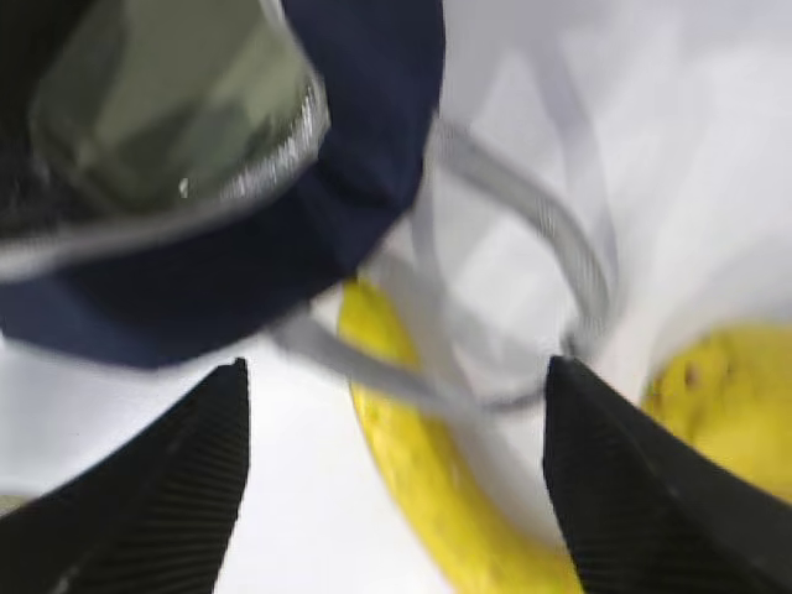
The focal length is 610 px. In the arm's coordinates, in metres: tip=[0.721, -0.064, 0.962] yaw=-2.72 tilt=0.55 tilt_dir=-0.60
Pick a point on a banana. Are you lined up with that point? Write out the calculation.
Banana: at (483, 553)
Where the gripper would land: (494, 342)
Gap right in the picture ≈ -0.004 m
Gap up in the picture ≈ -0.089 m
Picture right, in the arm's axes = (cos(yaw), sin(yaw)) = (cos(-2.72), sin(-2.72)) = (-0.912, -0.409)
Picture up, in the arm's axes = (-sin(yaw), cos(yaw)) = (0.409, -0.912)
Move = gap right · picture right + gap up · picture up = -0.004 · (-0.912, -0.409) + (-0.089) · (0.409, -0.912) = (-0.033, 0.083) m
Target = tip + move = (0.721, -0.064) + (-0.033, 0.083) = (0.688, 0.019) m
Length of the move = √((-0.033)² + 0.083²) = 0.089 m
Lined up (within 0.02 m)? 0.089 ≥ 0.02, so no
